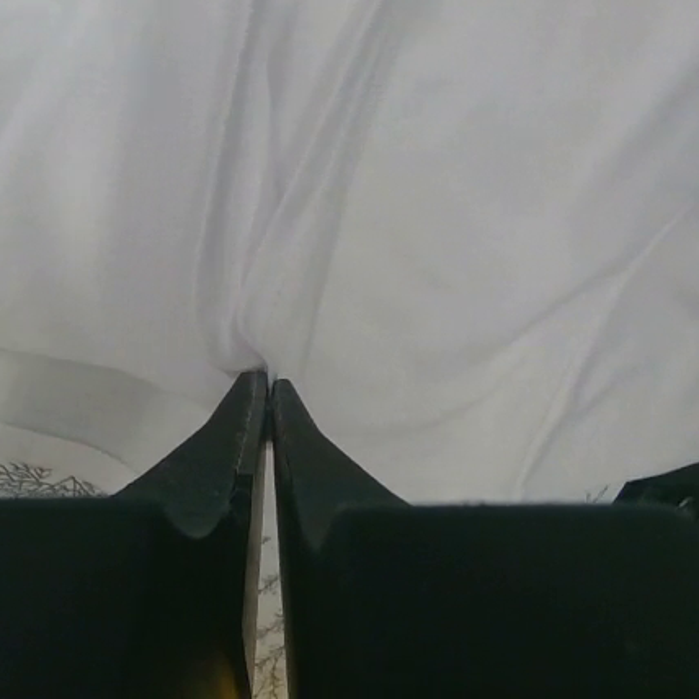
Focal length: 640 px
Input: Do I correct left or right to get aligned with the white cloth seen at <75, 139>?
Output: Left
Input: how far do the fingers have to go forward to get to the white cloth seen at <75, 139>
Round it.
Output: 3 inches
